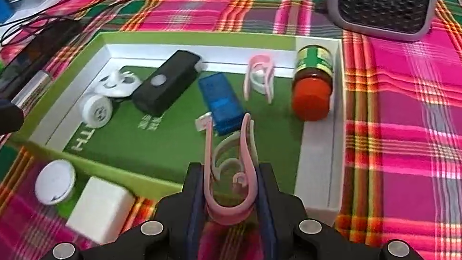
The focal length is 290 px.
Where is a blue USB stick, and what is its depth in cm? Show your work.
Pixel: (224, 106)
Opposite edges: (208, 108), (237, 97)
Size in the image = √((237 - 208)² + (108 - 97)²) = 31 px
Real size ≈ 2.2 cm
Depth = focal length · real size / size in the image = 290 · 2.2 / 31 = 20.6 cm
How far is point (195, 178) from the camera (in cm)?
10.7
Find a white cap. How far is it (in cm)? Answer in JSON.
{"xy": [53, 185], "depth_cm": 16.0}
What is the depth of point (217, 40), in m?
0.253
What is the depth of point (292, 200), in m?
0.091
